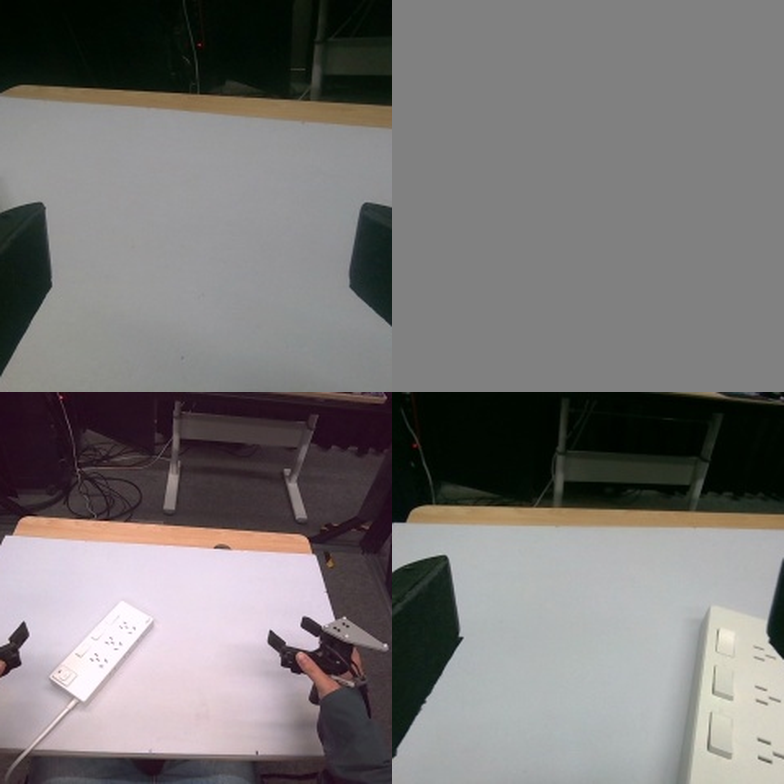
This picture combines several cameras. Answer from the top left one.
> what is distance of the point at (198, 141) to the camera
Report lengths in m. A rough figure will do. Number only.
0.39
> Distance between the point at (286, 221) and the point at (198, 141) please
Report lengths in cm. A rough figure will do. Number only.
15
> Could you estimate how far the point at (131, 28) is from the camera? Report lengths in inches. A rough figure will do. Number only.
68
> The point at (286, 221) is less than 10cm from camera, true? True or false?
false
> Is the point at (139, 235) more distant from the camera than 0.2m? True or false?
true
